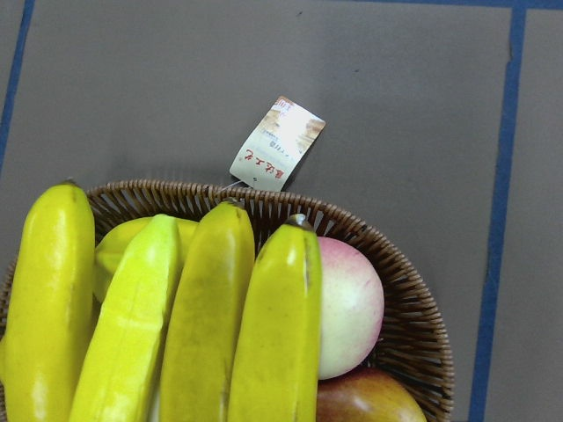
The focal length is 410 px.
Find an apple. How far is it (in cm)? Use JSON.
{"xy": [353, 308], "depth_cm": 21.5}
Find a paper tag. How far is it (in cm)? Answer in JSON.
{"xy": [266, 158], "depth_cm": 30.1}
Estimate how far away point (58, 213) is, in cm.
23.3
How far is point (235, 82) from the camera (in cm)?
32.1
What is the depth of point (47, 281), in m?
0.22
